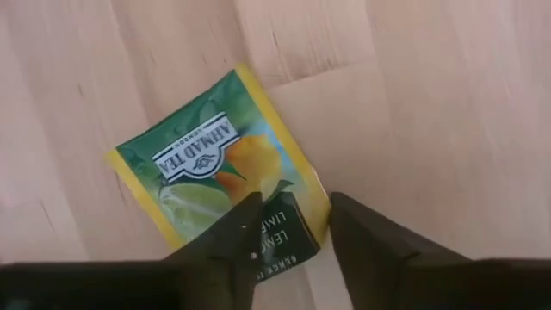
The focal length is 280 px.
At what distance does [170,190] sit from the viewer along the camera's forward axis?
99mm

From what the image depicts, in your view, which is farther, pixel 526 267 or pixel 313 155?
pixel 313 155

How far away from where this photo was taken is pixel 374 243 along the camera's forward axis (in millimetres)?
71

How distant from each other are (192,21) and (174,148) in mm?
43

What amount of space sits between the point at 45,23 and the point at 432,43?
131mm

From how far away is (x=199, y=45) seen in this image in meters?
0.094

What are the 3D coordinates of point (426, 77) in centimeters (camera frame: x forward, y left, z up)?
(8.9, -4.9, 2.5)

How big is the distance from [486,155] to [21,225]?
17.3 cm

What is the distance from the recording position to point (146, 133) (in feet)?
0.320

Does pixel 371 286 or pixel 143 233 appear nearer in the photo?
pixel 371 286

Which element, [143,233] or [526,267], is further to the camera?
[143,233]

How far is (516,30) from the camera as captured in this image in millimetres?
84

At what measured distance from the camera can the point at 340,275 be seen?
10.1 cm

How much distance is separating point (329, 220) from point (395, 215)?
2.3 centimetres

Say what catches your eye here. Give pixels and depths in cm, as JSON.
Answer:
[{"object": "yellow-green tea packet", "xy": [222, 166], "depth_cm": 9.6}]

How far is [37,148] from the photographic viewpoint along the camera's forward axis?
10.5 centimetres

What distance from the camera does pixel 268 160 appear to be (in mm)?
94

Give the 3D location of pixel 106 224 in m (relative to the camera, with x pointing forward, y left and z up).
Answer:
(0.107, 0.064, -0.026)
